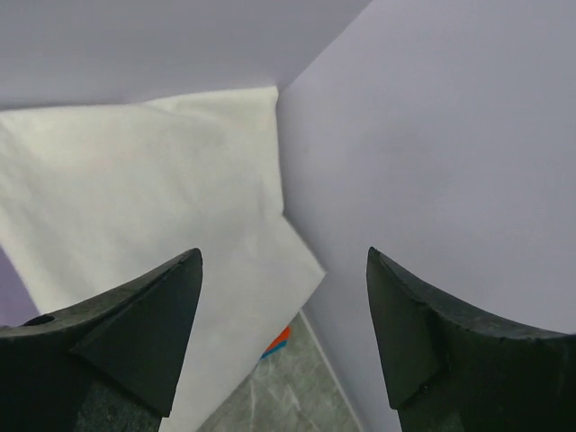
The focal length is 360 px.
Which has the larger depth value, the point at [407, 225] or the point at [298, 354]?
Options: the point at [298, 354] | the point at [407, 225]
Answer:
the point at [298, 354]
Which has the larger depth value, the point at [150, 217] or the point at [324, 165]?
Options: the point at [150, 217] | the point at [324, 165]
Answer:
the point at [324, 165]
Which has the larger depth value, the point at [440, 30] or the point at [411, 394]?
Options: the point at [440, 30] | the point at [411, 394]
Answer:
the point at [440, 30]
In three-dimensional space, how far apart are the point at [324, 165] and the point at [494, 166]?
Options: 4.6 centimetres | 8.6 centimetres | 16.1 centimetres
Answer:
16.1 centimetres
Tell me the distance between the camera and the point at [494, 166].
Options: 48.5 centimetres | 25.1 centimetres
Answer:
25.1 centimetres
